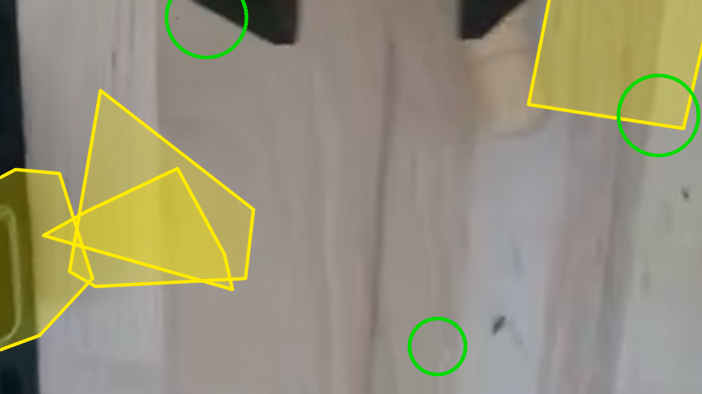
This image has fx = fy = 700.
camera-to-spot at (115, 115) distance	21.2 cm
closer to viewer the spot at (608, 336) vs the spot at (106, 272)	The spot at (608, 336)
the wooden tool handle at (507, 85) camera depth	18.1 cm
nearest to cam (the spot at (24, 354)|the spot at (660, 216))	The spot at (660, 216)
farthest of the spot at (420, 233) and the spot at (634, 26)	The spot at (420, 233)
